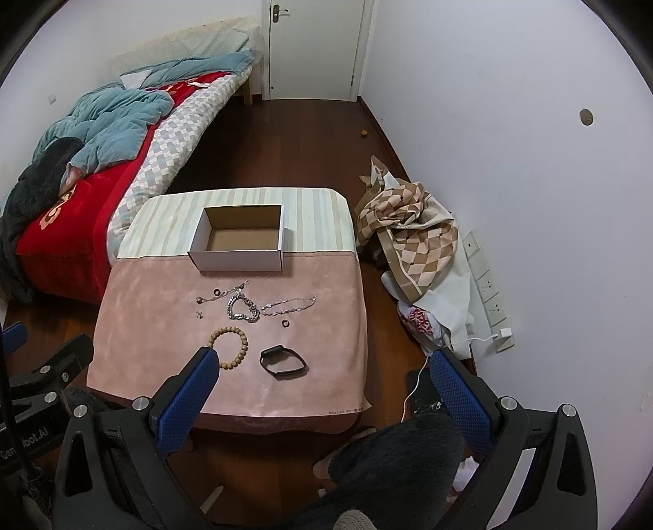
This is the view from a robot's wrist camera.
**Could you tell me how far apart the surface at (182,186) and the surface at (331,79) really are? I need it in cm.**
175.7

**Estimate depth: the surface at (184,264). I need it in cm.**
48.8

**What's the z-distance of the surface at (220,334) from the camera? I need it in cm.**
42.2

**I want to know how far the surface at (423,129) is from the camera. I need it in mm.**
1058

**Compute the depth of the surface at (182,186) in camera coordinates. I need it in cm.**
124.8

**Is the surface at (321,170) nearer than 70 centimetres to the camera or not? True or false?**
False.

